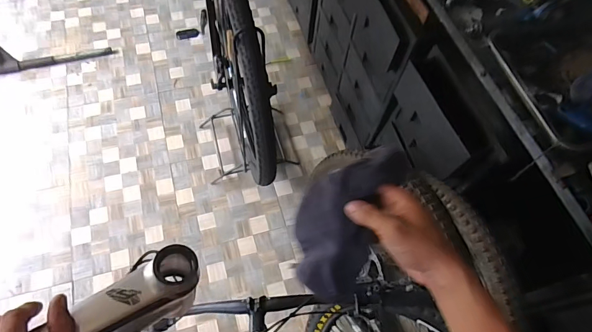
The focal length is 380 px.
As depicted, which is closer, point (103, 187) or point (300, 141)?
point (103, 187)

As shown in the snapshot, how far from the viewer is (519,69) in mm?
775

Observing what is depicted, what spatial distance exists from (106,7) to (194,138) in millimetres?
976

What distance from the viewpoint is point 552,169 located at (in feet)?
2.346

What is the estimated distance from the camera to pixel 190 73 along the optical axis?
1.881m

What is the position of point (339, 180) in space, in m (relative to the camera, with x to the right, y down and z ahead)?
(0.053, 0.018, 0.474)

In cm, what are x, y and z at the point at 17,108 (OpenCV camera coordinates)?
(-125.4, -26.0, 171.3)

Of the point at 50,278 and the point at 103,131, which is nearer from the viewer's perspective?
the point at 50,278

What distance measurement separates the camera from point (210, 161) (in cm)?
164.6

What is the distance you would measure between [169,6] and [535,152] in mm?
1953

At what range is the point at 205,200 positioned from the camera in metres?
1.571

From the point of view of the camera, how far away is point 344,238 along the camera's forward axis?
0.468 m

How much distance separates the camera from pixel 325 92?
1903 millimetres

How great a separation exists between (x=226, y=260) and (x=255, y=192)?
11.99 inches

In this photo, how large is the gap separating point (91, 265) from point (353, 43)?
126.8 cm

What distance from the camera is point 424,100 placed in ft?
3.260

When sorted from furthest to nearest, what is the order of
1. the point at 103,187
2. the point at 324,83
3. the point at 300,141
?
the point at 324,83, the point at 300,141, the point at 103,187

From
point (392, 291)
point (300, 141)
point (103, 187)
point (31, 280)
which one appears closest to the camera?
point (392, 291)

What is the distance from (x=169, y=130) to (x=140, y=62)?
0.436 m

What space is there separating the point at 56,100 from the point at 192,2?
0.874m

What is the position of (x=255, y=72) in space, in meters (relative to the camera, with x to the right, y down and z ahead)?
(-0.106, -0.242, 0.993)

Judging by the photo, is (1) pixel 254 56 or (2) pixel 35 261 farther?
(2) pixel 35 261

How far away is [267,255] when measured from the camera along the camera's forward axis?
1.474m
